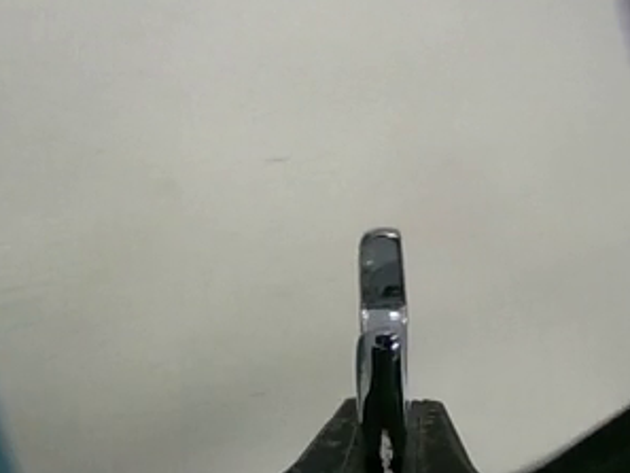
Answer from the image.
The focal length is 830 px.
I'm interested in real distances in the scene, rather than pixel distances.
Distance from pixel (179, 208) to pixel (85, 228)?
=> approx. 4.3 centimeters
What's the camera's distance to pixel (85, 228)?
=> approx. 33.7 centimeters
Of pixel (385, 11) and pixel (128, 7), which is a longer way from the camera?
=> pixel (385, 11)
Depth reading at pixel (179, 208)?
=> approx. 36.5 centimeters
